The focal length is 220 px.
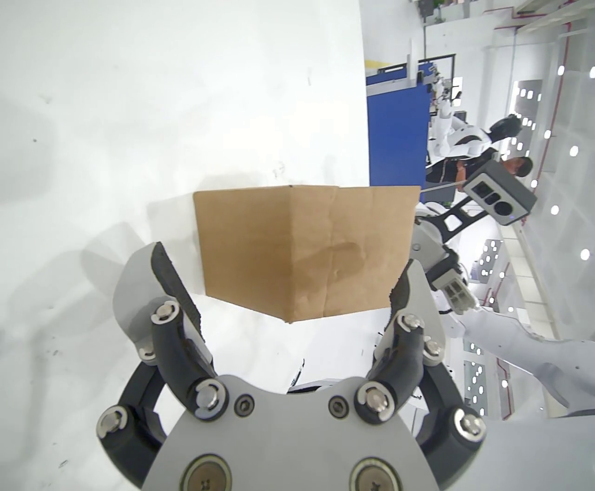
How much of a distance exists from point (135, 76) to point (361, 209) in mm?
149

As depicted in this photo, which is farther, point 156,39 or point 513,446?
point 513,446

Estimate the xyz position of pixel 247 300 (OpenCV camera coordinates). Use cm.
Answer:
(-2.8, 3.3, 15.0)

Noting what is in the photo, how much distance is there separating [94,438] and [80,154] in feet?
0.503

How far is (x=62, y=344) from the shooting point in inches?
3.95

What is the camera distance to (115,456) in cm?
5.5

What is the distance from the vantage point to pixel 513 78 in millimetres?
4461

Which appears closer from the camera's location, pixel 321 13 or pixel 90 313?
pixel 90 313

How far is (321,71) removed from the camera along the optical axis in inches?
11.91

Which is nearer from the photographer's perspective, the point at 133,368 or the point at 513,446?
the point at 133,368

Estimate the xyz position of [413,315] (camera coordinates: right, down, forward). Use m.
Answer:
(0.046, 0.024, 0.082)

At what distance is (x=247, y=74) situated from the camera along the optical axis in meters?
0.188

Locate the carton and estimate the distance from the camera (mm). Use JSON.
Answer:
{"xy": [307, 250], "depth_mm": 128}

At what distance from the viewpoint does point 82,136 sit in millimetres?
100

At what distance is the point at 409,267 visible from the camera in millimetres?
109

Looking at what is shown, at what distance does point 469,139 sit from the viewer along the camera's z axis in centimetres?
182.9

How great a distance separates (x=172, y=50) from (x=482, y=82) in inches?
296.64
